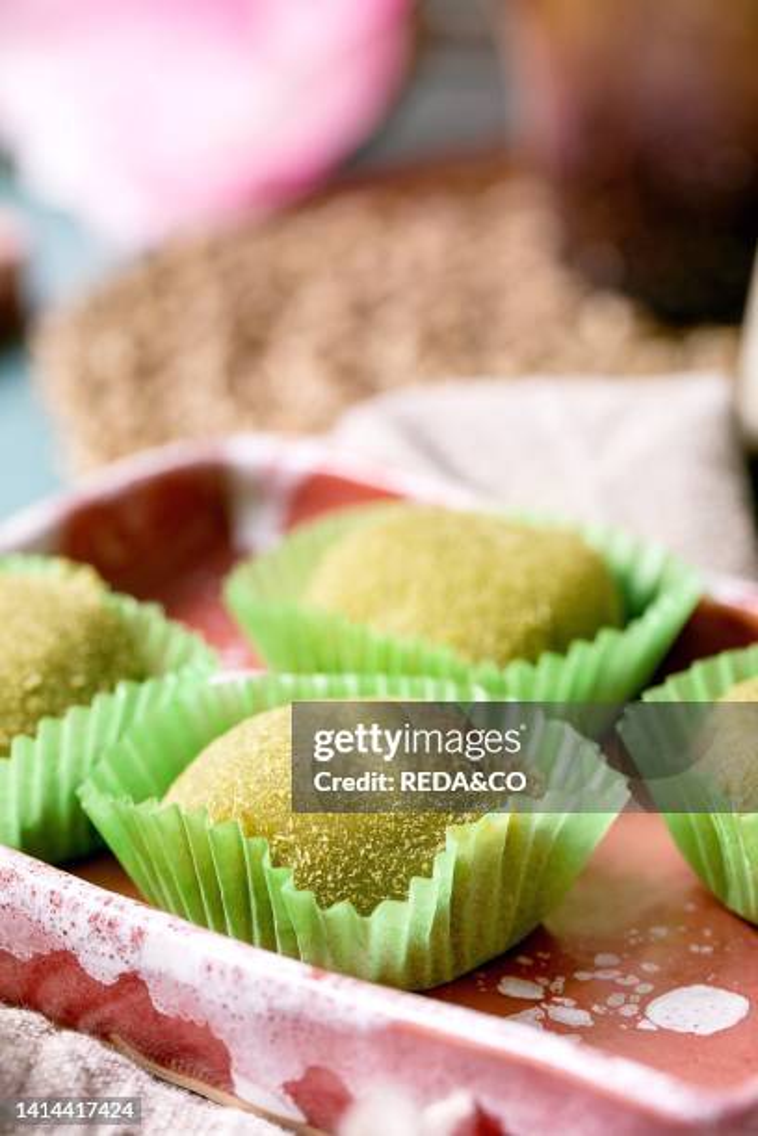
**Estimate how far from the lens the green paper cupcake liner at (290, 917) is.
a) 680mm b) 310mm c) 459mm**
b

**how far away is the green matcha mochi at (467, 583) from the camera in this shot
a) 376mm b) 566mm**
a

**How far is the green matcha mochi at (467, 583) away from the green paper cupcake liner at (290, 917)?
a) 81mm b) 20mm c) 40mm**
a

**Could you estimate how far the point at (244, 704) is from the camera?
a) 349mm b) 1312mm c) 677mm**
a

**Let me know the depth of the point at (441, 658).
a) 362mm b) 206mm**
a

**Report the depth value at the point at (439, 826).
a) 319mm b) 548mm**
a

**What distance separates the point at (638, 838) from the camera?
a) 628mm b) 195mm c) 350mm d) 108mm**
c

